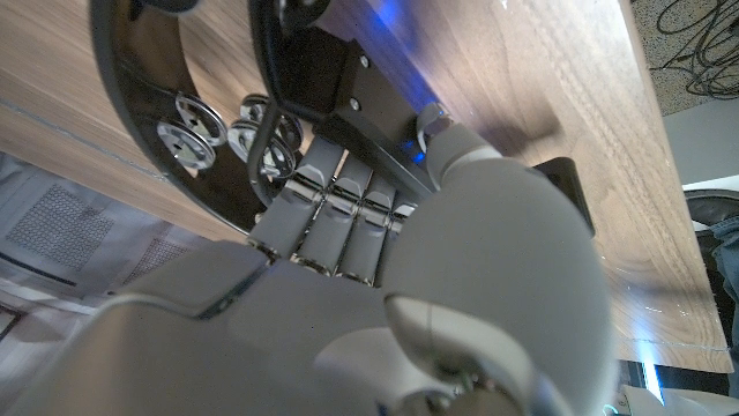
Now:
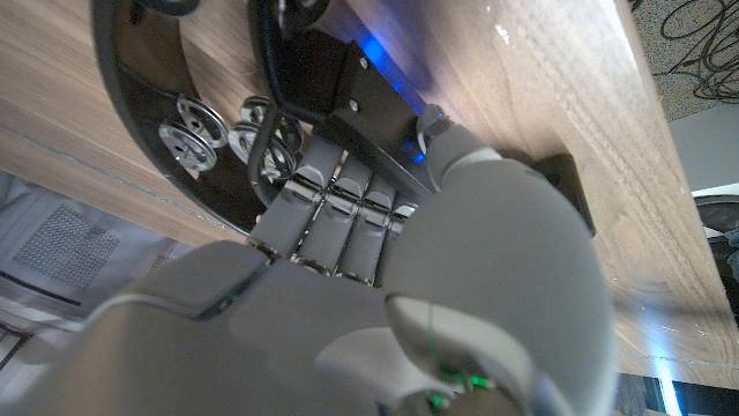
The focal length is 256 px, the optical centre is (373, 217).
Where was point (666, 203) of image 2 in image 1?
[652, 177]
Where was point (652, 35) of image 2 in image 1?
[649, 29]
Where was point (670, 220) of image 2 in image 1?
[655, 194]
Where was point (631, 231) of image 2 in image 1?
[618, 207]
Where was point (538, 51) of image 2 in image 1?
[535, 17]
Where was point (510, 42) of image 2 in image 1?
[509, 7]
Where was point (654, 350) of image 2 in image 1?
[638, 333]
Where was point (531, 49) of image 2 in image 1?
[528, 14]
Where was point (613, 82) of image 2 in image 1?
[605, 50]
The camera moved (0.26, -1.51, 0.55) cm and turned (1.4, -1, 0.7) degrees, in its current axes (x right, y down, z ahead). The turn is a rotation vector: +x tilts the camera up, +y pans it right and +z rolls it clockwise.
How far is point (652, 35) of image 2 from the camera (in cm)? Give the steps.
In image 1: (649, 29)
Lens distortion: small, but non-square pixels can throw off triangulation
Depth by eye: about 91.5 cm
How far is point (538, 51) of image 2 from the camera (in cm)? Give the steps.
In image 1: (535, 17)
Lens distortion: small, but non-square pixels can throw off triangulation
Depth by eye: about 11.1 cm
